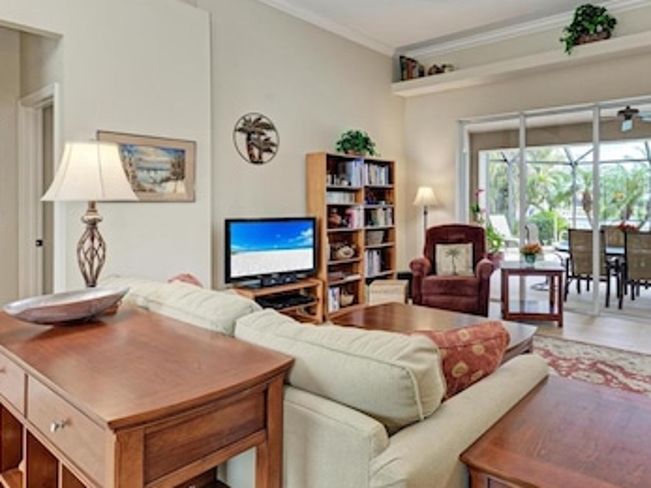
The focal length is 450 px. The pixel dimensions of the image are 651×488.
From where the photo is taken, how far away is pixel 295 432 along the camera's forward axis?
4.21 ft

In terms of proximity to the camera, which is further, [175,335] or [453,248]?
[453,248]

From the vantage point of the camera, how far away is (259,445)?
1287 millimetres

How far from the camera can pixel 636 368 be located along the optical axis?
3.08m

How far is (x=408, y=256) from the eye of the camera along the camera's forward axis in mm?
6164

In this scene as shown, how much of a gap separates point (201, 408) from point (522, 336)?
2.16 m

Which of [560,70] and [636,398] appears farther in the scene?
[560,70]

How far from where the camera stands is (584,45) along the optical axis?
4.01 metres

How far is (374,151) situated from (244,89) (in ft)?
5.56

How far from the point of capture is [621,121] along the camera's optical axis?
4.27 m

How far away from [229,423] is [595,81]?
193 inches

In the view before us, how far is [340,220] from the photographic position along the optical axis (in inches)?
203

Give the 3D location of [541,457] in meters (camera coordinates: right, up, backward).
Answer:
(0.56, -0.54, -1.13)

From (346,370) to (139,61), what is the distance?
323cm

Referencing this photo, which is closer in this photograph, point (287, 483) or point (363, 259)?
point (287, 483)

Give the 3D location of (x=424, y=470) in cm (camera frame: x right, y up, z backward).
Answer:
(25, -52, -108)

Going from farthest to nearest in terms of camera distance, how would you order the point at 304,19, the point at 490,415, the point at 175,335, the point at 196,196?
the point at 304,19, the point at 196,196, the point at 175,335, the point at 490,415

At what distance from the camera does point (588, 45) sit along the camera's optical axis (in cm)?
398

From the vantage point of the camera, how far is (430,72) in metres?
5.64

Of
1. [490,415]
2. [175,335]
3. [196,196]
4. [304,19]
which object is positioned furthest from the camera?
[304,19]

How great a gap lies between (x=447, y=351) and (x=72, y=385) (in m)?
0.98

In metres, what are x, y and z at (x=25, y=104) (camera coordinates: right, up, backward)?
(-2.38, 1.19, -4.19)
